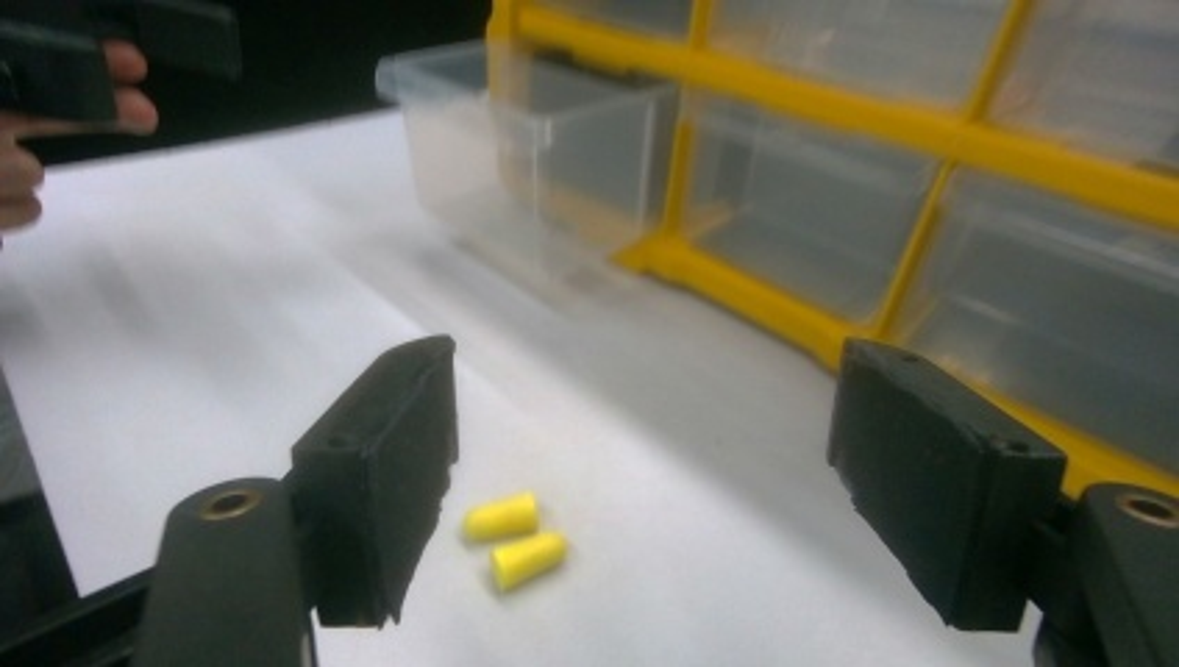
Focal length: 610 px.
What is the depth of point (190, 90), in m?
0.452
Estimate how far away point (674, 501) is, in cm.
22.4
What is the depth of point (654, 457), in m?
0.240
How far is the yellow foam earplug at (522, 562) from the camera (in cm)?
19.6
